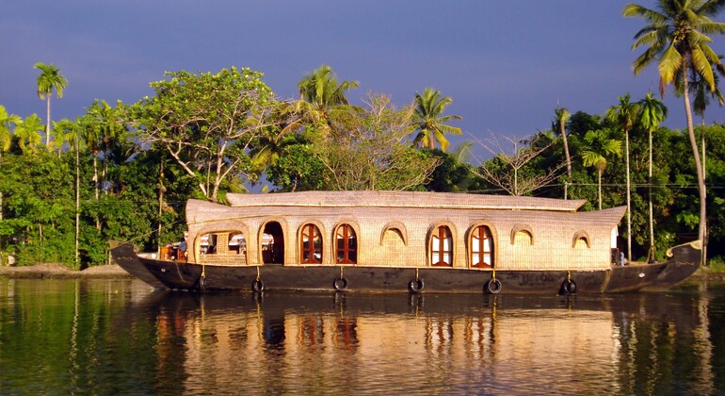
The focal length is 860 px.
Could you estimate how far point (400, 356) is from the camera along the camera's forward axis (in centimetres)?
1380

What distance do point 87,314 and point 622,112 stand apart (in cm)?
2235

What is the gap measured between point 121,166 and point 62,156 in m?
2.60

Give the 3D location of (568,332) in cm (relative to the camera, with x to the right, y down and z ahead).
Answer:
(393, 257, 1648)

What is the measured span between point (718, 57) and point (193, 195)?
20626 millimetres

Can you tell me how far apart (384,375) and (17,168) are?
25.6 meters

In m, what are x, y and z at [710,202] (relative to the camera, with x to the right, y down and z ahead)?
(13.61, 0.17, 33.72)

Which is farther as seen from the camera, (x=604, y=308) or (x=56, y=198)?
(x=56, y=198)

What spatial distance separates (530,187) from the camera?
35125 millimetres

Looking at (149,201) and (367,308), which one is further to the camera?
(149,201)

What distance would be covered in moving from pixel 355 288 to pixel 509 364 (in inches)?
364

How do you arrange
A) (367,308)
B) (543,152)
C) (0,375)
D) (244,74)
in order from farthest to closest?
(543,152) → (244,74) → (367,308) → (0,375)

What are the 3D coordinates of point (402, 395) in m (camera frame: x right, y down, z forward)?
(0.52, 2.57, 11.21)

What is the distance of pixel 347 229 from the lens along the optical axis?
22219mm

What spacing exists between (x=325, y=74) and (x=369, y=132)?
7063 millimetres

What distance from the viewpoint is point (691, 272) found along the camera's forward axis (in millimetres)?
22062

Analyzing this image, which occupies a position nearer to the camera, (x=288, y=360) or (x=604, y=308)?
(x=288, y=360)

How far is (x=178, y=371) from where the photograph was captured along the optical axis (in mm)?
12727

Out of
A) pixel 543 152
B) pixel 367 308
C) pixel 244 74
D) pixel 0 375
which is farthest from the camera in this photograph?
pixel 543 152

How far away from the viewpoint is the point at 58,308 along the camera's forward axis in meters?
20.5

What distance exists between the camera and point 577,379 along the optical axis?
12.3 meters

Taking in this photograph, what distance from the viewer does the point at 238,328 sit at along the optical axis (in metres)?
16.6

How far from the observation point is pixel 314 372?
12562mm
